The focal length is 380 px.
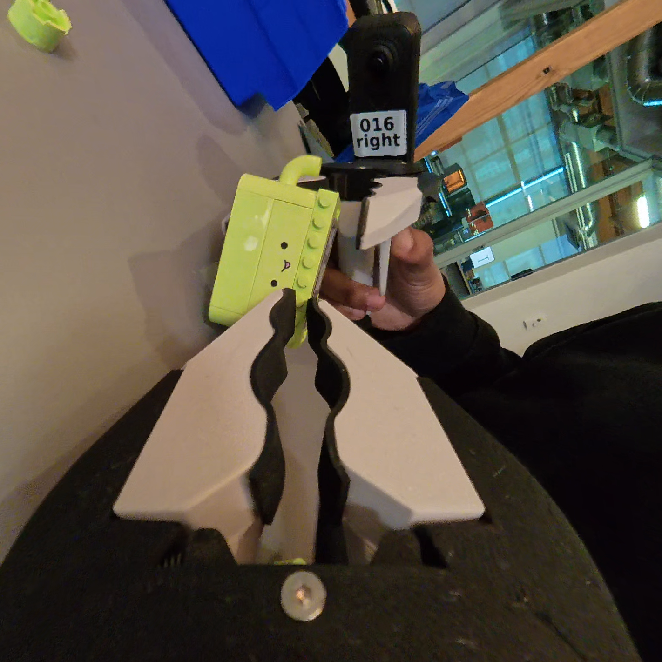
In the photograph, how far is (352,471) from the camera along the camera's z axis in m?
0.07

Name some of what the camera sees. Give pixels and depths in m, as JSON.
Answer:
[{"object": "lime block", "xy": [266, 253], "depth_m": 0.148}, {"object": "table", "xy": [56, 280], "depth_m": 0.115}]

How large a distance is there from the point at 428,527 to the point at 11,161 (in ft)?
0.52

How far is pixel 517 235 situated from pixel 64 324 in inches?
185.44

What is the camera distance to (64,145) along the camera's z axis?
139 mm

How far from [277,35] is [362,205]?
19.1 cm

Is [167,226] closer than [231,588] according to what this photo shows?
No

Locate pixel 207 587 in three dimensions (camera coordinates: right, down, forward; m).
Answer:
(-0.017, 0.035, 0.049)

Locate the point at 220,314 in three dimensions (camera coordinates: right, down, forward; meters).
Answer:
(-0.046, -0.007, 0.153)

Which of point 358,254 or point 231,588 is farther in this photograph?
point 358,254

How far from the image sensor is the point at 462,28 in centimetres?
506.1

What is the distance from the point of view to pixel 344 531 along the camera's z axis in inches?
7.58

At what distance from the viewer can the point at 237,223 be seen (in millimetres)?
149

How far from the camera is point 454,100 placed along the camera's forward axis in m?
1.81

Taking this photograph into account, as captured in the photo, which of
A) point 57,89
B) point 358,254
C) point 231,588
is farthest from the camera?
point 358,254

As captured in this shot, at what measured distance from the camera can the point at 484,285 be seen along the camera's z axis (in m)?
4.69

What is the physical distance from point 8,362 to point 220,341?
0.183 ft

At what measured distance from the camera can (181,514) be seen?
0.202 ft
